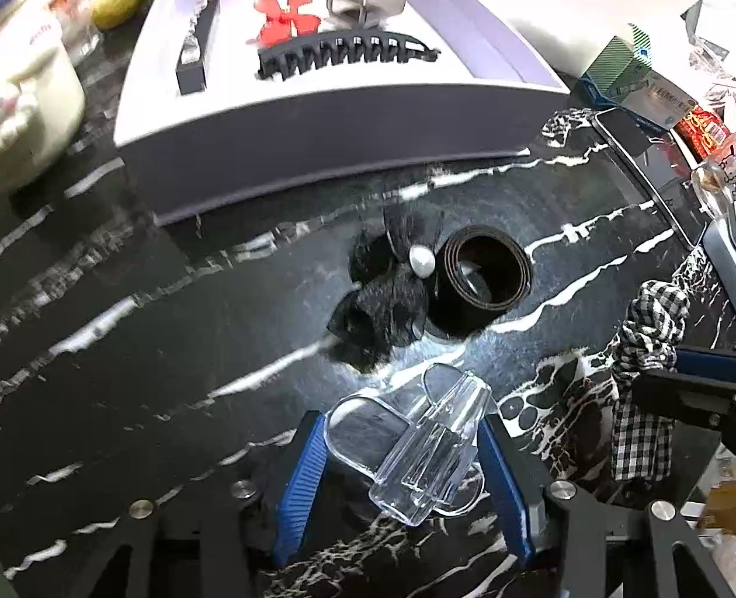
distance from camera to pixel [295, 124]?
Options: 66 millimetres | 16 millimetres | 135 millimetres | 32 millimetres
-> 135 millimetres
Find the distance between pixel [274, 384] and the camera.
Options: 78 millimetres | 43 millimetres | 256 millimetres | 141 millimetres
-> 141 millimetres
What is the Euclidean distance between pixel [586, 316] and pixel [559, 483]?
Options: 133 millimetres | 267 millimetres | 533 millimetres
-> 133 millimetres
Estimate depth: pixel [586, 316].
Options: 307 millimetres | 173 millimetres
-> 173 millimetres
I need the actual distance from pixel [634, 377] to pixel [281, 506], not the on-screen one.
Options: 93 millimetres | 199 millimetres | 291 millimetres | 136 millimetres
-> 136 millimetres
